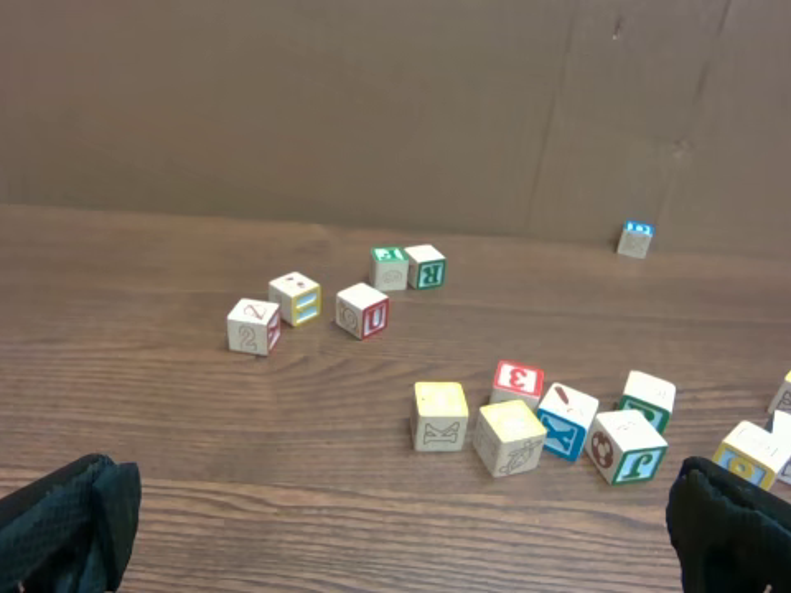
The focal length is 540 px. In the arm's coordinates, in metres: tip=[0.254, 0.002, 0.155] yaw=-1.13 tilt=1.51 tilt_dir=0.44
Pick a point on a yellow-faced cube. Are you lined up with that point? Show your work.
Yellow-faced cube: pixel (439, 412)
Spot straight below the gripper: below the image
Gap right in the image ≈ 0.043 m
Gap up in the image ≈ 0.173 m
Image right, in the arm's axes = (cos(yaw), sin(yaw)) = (cos(-1.13), sin(-1.13)) = (0.427, -0.904)
Image up, in the arm's axes = (-sin(yaw), cos(yaw)) = (0.904, 0.427)
Move = gap right × image right + gap up × image up = 0.043 × (0.427, -0.904) + 0.173 × (0.904, 0.427) = (0.175, 0.035) m
Target = tip + move = (0.254, 0.002) + (0.175, 0.035) = (0.429, 0.037) m
Distance to move = √(0.175² + 0.035²) = 0.178 m
Lined up (within 0.02 m)? 0.178 ≥ 0.02, so no
